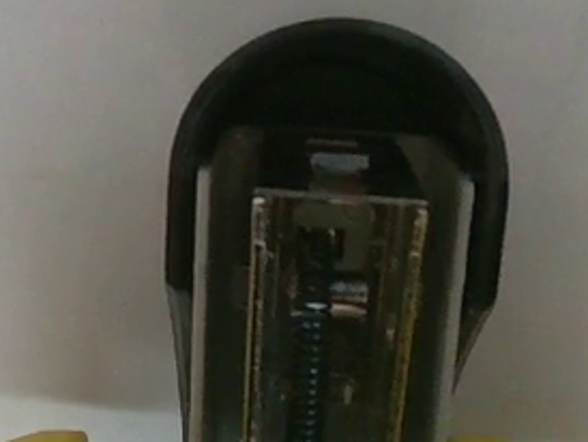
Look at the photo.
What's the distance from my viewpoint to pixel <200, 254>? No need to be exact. ~7 centimetres
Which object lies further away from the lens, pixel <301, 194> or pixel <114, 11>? Pixel <114, 11>
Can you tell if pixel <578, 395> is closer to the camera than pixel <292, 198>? No
